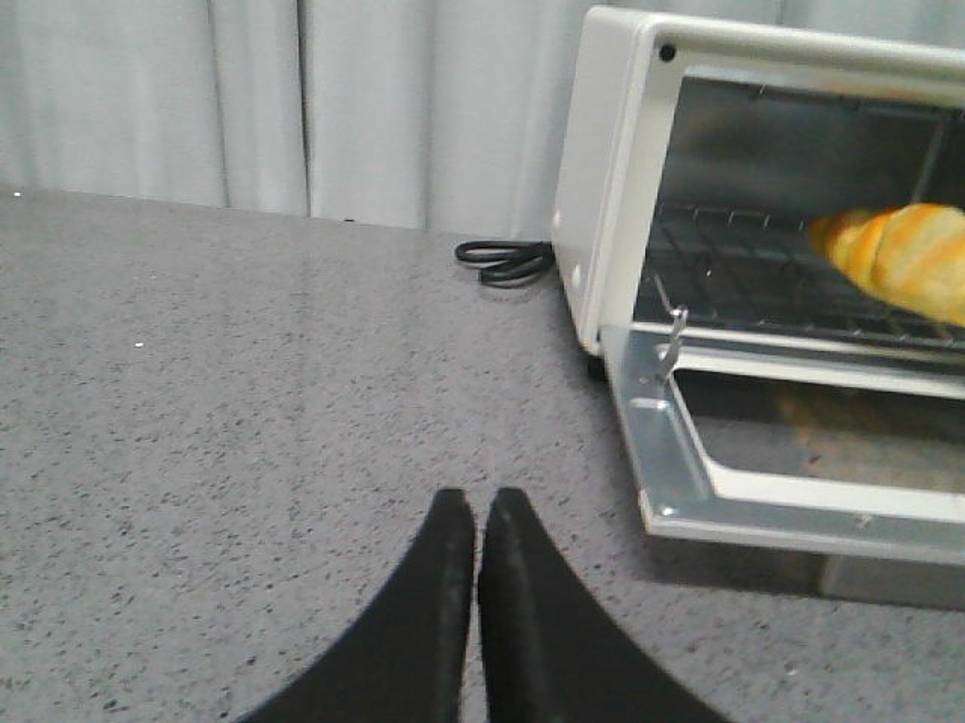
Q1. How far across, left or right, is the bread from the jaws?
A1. 8.6 in to the right

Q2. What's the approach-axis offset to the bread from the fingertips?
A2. 10.7 in

